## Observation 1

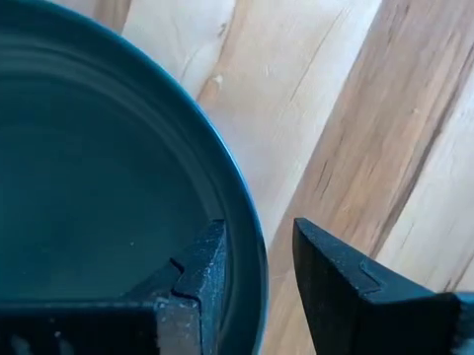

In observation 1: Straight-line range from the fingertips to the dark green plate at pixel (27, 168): 4.3 inches.
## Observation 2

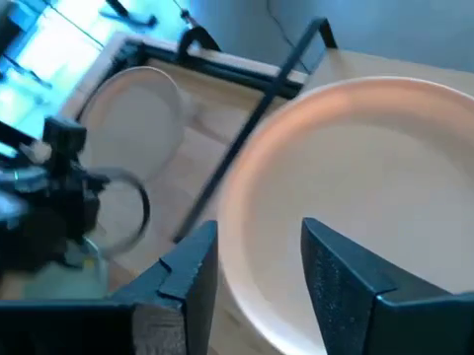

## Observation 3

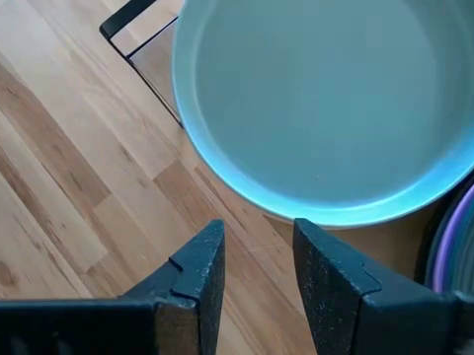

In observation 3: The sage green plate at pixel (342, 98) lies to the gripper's right.
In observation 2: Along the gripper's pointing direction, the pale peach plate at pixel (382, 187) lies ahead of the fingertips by 3.8 inches.
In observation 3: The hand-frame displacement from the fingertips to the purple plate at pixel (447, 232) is 4.0 inches to the right, 1.1 inches down and 1.9 inches forward.
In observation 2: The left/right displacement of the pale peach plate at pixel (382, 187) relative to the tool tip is 3.5 inches to the right.
